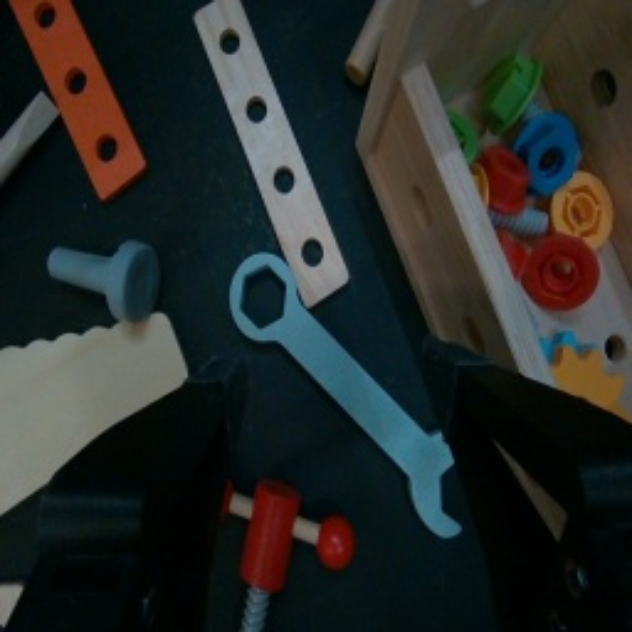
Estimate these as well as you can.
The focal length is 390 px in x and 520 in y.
What distance separates the wooden strip near (272, 149) from the blue wrench near (344, 386)? Tell me briefly. Approximately 10.6 cm.
please estimate depth for the blue wrench near (344, 386)
Tell me briefly. Roughly 20.9 cm from the viewpoint.
What depth would a depth sensor at the camera report for the wooden strip near (272, 149)? Answer in a sentence. I'd estimate 21.6 cm.
